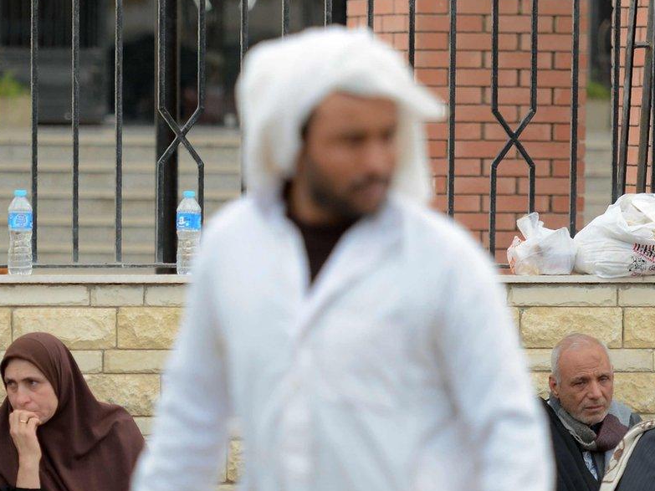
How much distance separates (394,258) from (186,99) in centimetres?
2782

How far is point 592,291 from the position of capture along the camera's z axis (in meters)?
15.0

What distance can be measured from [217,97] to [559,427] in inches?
795

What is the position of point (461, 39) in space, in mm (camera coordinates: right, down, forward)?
(620, -953, 19766)

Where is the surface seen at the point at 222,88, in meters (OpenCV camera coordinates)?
(-0.86, -1.28, 34.68)

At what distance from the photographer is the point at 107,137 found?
27.1 m

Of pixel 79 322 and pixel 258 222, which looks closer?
pixel 258 222

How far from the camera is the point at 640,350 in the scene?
1511cm

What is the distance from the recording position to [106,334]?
577 inches

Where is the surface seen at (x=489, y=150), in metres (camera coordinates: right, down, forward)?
(0.73, -0.43, 19.32)

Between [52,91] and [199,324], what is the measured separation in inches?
1033

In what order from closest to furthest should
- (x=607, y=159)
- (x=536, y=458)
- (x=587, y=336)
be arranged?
(x=536, y=458) → (x=587, y=336) → (x=607, y=159)

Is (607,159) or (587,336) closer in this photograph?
(587,336)

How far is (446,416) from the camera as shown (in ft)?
19.0

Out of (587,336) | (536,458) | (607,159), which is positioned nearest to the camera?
(536,458)

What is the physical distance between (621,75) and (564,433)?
346cm

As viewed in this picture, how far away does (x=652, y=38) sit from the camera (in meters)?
16.1

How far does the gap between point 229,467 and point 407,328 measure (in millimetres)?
9163

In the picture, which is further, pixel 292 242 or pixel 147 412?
pixel 147 412

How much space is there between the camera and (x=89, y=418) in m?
13.8

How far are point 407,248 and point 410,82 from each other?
0.76 ft

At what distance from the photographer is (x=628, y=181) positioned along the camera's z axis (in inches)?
782

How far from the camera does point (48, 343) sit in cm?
1370
